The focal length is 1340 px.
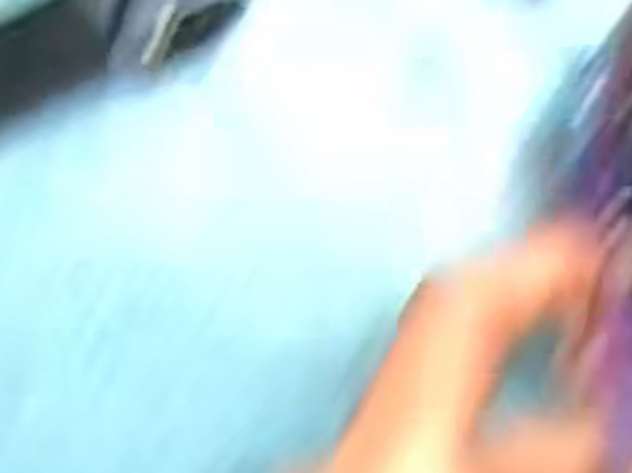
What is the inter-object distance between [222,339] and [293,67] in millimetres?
55

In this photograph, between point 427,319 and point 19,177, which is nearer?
point 427,319

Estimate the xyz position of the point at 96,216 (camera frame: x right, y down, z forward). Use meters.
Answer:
(-0.042, -0.004, 0.259)

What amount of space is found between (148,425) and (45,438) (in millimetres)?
19

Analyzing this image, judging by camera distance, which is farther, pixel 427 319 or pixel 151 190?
pixel 151 190

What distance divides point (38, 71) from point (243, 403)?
74 millimetres

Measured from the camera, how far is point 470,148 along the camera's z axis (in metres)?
0.271

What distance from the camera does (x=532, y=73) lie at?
27.5 cm

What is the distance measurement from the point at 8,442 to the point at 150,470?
2.7cm

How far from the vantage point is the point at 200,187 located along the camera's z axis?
0.261m

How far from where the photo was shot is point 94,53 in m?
0.258

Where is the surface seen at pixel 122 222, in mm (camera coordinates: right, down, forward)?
(-37, -3, 260)

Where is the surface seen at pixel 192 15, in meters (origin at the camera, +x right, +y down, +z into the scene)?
(-0.024, -0.043, 0.262)

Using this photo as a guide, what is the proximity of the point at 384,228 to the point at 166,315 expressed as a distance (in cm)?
4.6

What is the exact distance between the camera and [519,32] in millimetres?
275

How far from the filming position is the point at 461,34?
0.273 m

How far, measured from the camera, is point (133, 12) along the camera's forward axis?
10.18 inches

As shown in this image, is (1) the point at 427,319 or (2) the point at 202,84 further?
(2) the point at 202,84

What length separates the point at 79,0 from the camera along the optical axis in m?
0.256

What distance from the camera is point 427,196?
26.8 centimetres

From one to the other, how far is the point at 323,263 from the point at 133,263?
3.7cm
